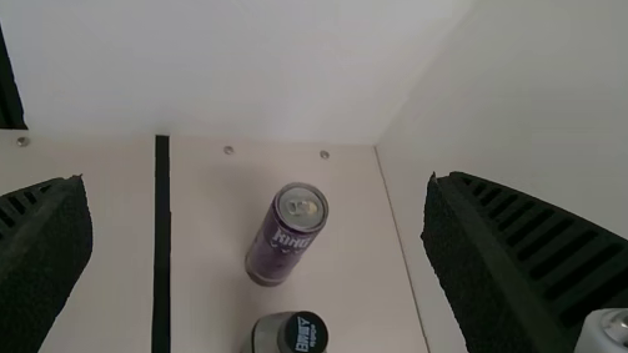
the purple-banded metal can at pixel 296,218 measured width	0.052 meters
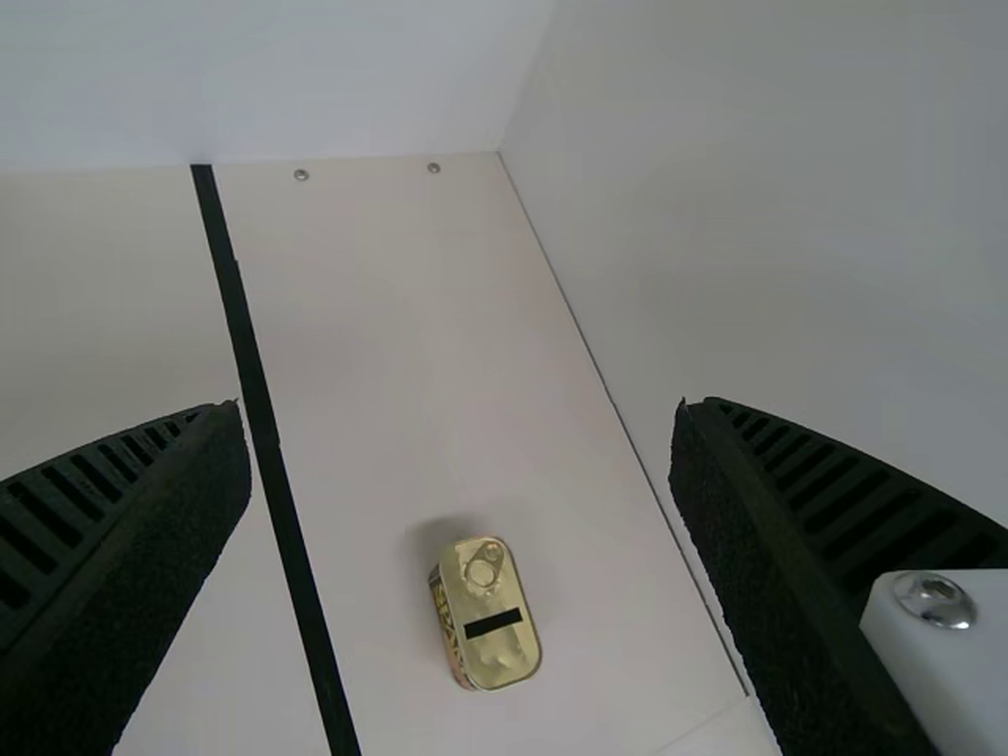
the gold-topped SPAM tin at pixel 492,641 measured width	0.062 meters
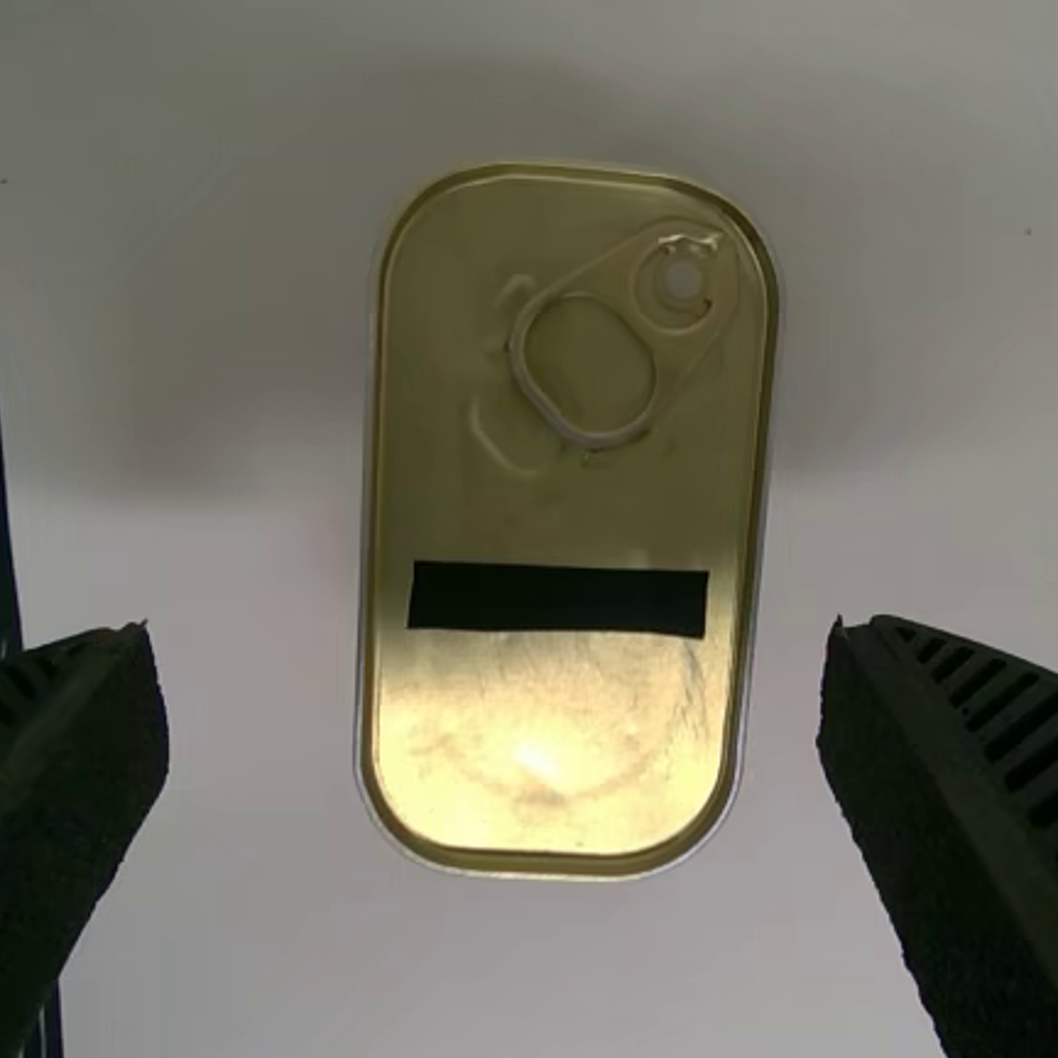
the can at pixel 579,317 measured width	0.056 meters
